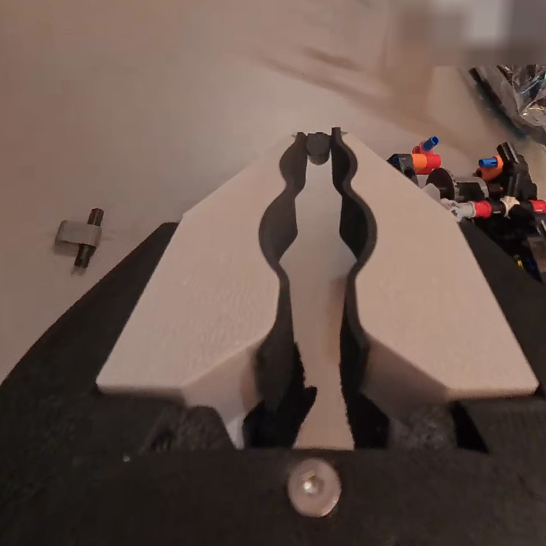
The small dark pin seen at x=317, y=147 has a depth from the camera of 5 in.
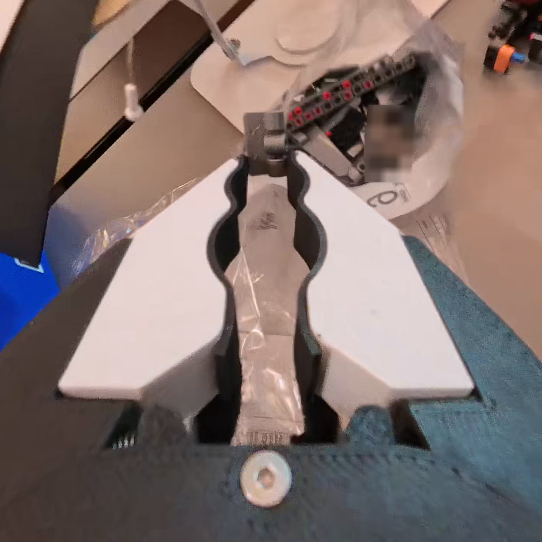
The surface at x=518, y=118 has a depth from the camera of 10 in.
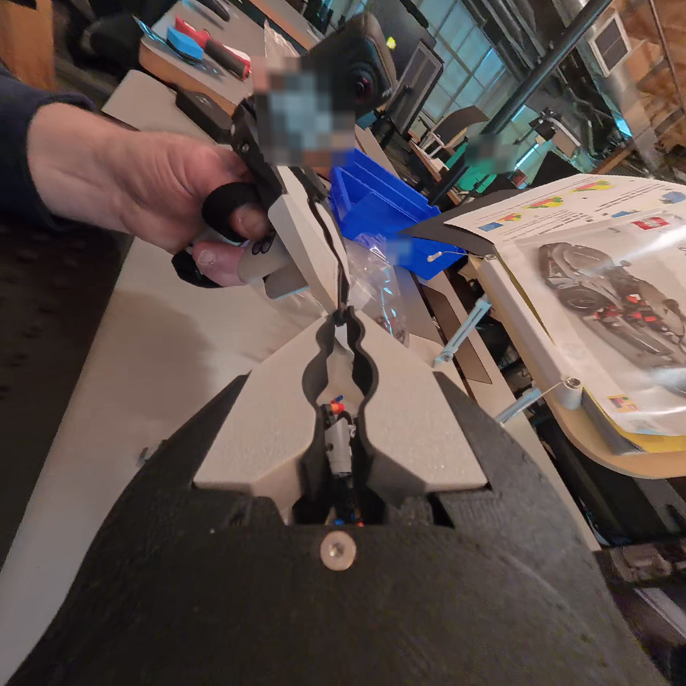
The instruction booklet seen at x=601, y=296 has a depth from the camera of 12 in.
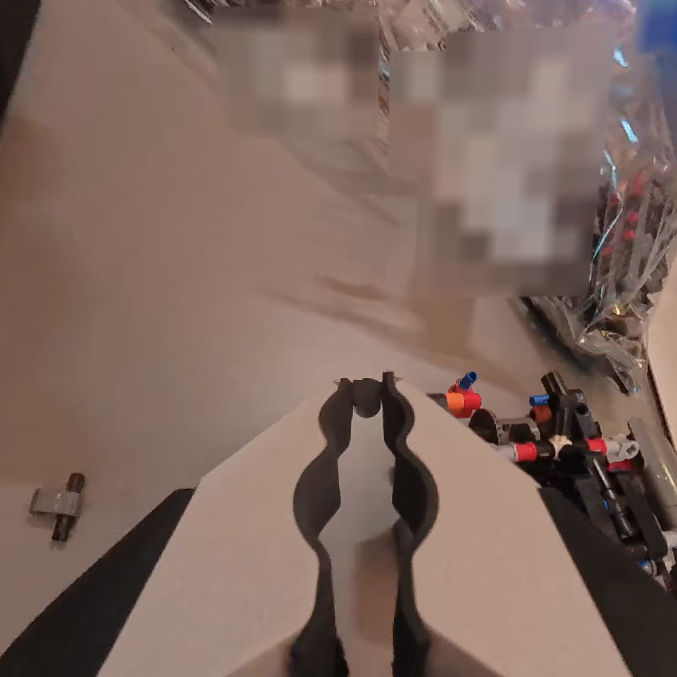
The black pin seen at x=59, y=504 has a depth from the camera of 7 in.
